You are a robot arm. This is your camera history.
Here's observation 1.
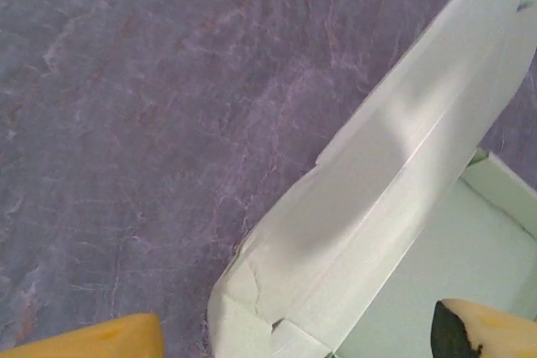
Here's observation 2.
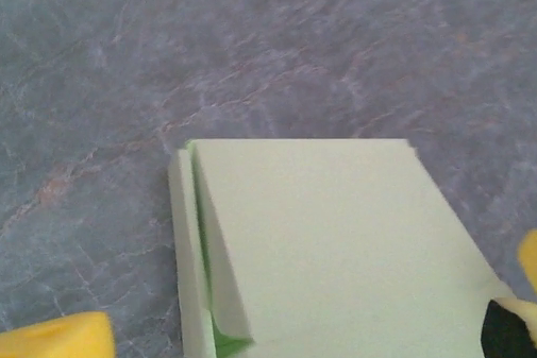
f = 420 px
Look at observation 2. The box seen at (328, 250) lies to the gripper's right.
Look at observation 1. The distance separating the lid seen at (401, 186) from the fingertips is 2.9in.
